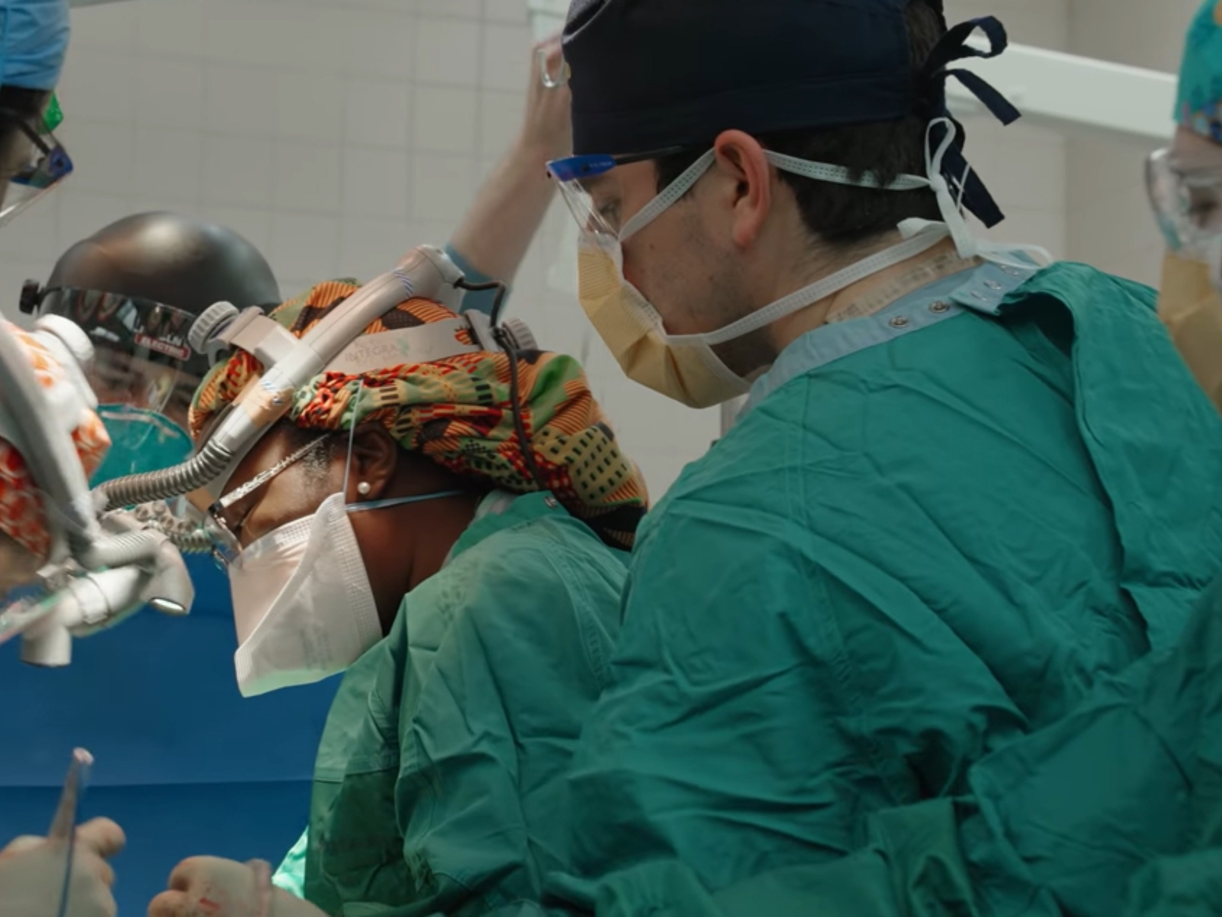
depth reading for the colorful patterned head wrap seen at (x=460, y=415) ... 171 cm
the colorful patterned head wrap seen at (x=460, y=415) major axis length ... 28 cm
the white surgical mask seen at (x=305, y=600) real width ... 15 cm
